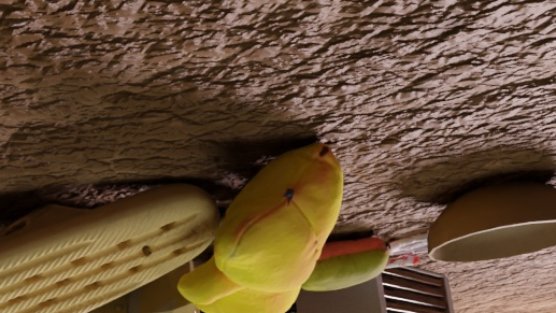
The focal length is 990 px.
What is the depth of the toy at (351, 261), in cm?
108.0
